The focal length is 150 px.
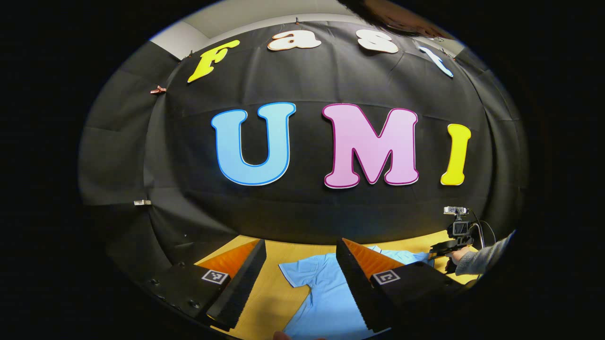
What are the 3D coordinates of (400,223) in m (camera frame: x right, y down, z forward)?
(0.403, 0.236, 0.492)

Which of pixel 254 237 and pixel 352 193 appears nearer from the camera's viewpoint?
pixel 352 193

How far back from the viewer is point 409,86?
39.3 cm

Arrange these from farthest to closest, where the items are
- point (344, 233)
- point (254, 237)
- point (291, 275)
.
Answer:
point (254, 237), point (344, 233), point (291, 275)

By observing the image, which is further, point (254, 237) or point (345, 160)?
point (254, 237)

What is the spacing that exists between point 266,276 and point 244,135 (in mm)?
581

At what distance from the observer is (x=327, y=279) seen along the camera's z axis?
377mm

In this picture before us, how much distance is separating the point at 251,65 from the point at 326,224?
79.0 cm

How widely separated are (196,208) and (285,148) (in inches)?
21.65

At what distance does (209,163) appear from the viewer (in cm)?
53.7

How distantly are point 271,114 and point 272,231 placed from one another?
1.755ft

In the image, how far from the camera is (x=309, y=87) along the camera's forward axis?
0.445 m

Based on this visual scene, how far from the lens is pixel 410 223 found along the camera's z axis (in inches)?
19.13

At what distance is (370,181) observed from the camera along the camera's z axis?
474 mm

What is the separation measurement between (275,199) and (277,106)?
377 mm

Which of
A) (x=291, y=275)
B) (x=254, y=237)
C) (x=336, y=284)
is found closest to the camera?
(x=336, y=284)

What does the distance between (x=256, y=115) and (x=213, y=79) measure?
344 millimetres

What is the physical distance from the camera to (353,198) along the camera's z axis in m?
0.502

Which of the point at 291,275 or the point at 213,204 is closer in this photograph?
the point at 291,275

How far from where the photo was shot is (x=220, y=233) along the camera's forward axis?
629mm

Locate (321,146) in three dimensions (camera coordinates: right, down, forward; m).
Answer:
(0.063, -0.095, 0.479)

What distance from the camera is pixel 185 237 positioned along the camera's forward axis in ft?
1.742

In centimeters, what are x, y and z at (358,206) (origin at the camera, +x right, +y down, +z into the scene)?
(20.3, 13.8, 50.7)
